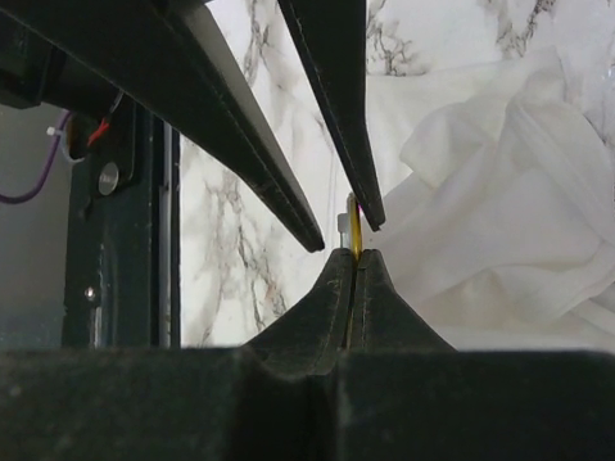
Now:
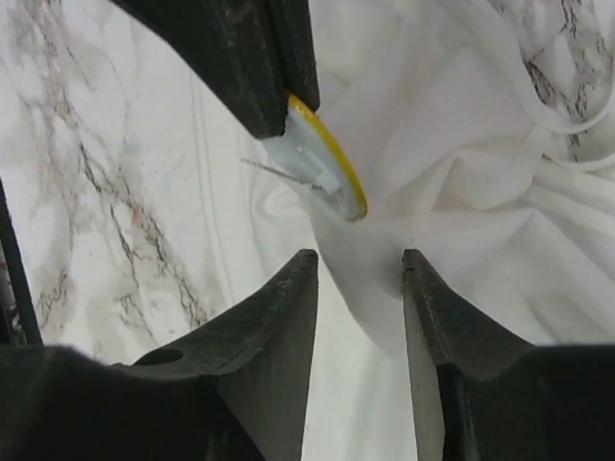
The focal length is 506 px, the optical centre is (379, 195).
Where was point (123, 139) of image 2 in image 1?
[271, 225]
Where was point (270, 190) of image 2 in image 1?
hidden
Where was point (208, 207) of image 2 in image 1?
hidden
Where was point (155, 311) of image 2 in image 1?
hidden
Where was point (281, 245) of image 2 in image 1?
hidden
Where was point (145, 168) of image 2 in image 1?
[283, 252]
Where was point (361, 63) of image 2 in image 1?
[457, 183]
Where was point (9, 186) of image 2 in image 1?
[184, 253]
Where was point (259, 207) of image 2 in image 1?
hidden
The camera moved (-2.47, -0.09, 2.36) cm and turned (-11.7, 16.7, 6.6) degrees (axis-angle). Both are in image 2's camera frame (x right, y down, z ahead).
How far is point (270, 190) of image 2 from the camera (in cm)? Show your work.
Match in image 1: hidden, so can't triangulate
Estimated depth: about 24.7 cm
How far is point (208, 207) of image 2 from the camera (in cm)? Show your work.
Match in image 1: hidden, so can't triangulate
Estimated depth: about 25.9 cm
